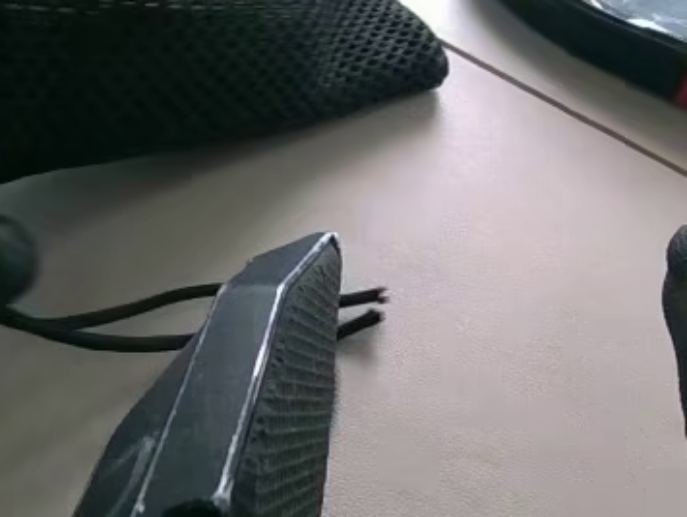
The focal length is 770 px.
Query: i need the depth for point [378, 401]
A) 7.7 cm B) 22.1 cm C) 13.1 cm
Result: C
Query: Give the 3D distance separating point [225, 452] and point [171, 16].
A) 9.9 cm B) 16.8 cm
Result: A
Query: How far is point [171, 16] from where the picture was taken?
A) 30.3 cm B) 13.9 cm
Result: B
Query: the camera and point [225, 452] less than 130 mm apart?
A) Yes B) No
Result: A
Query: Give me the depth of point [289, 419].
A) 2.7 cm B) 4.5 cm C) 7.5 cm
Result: C
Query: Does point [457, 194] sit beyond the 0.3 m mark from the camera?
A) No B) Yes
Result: A
